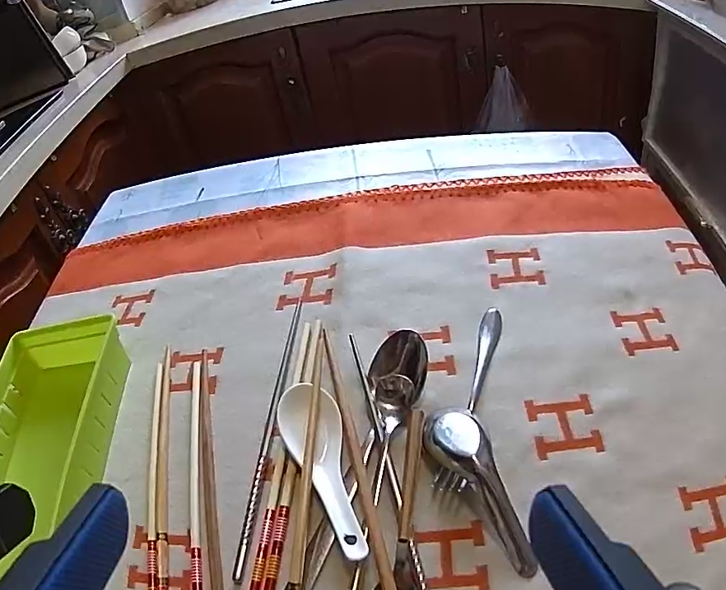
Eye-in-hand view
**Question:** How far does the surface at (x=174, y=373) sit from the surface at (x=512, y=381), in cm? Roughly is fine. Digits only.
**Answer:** 25

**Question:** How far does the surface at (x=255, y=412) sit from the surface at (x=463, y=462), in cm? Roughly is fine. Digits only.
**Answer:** 15

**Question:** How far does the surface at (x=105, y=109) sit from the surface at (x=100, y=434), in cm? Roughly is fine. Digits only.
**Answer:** 74

